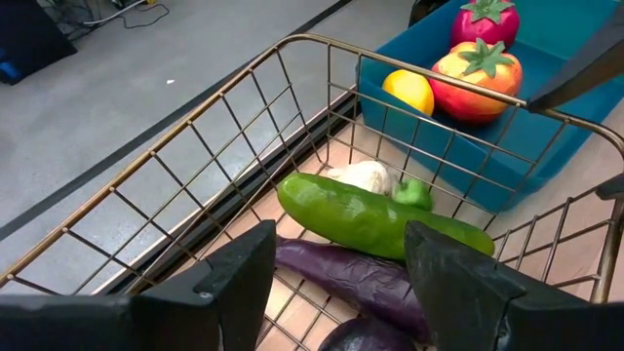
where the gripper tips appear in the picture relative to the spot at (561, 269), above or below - Above
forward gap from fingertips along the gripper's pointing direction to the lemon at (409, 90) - 21.3 cm
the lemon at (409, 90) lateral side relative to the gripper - Right
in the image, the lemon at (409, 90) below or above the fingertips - Above
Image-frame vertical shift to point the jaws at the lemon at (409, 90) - Up
